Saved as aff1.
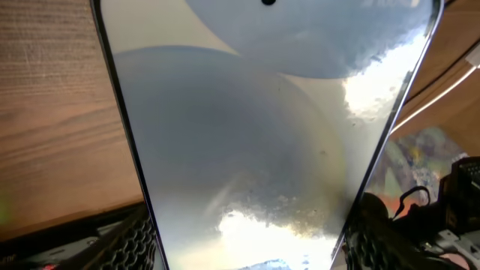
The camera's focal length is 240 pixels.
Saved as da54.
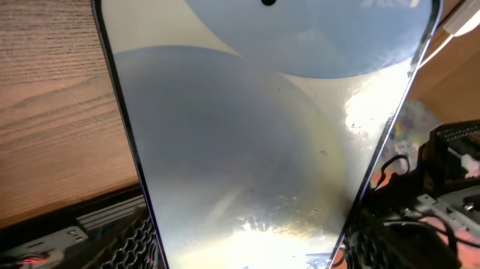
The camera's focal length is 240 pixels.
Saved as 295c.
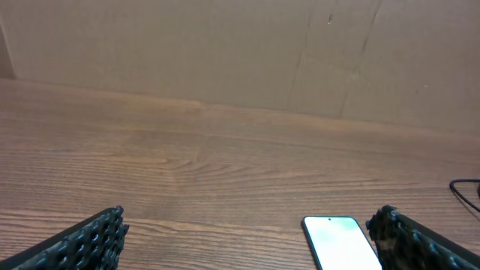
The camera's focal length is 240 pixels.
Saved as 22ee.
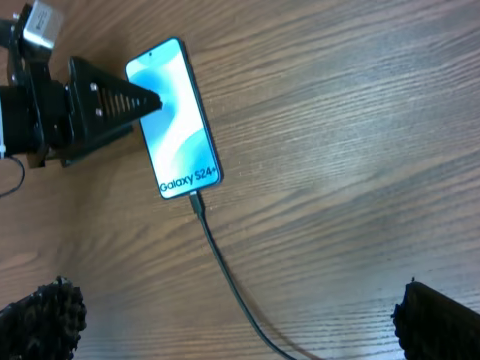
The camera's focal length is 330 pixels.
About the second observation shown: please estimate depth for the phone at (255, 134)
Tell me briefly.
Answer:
It's about 6.7 centimetres away.
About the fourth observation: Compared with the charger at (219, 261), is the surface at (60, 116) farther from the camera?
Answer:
No
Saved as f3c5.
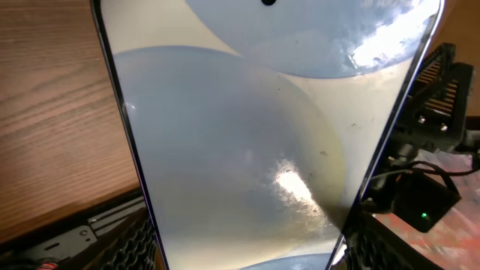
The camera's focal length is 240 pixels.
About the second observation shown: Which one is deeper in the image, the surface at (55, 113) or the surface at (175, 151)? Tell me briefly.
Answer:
Farther: the surface at (55, 113)
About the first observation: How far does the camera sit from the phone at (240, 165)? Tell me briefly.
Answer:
Its depth is about 7.3 centimetres.
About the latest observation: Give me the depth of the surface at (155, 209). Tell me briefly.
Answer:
8.2 centimetres or so.
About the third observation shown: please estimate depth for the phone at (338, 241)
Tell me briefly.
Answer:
The camera is 29.3 centimetres from the phone at (338, 241).
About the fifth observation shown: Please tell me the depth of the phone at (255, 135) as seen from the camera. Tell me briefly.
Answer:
6.7 centimetres.
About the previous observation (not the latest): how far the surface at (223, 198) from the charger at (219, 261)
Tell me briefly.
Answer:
roughly 6.6 centimetres
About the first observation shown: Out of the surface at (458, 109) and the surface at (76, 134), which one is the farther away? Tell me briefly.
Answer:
The surface at (458, 109), by depth.
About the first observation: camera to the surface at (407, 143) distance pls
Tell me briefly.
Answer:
89.0 centimetres or so.
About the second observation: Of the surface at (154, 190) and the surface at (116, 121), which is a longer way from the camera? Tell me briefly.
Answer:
The farther one is the surface at (116, 121).
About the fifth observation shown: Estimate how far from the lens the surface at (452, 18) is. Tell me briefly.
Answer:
Looks like 66.6 centimetres.
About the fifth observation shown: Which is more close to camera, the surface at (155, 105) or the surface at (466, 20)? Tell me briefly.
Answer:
The surface at (155, 105), I think.
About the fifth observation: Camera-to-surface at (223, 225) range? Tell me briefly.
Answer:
The camera is 8.8 centimetres from the surface at (223, 225).
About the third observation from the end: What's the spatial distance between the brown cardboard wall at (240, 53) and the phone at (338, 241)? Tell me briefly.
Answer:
About 43.6 centimetres, straight-line.
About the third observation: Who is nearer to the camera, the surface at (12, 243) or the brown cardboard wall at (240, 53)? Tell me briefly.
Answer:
I'd say the surface at (12, 243).
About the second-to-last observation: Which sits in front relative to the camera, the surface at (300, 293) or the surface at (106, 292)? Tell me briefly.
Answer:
Looks like the surface at (300, 293).
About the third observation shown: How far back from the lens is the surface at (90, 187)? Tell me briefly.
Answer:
Looks like 32.2 centimetres.
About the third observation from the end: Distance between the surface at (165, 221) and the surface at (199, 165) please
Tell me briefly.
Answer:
Looks like 11.8 centimetres.
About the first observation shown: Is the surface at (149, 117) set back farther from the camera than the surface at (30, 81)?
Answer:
No
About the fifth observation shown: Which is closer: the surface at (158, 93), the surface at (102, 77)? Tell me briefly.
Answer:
The surface at (158, 93) is the nearer one.
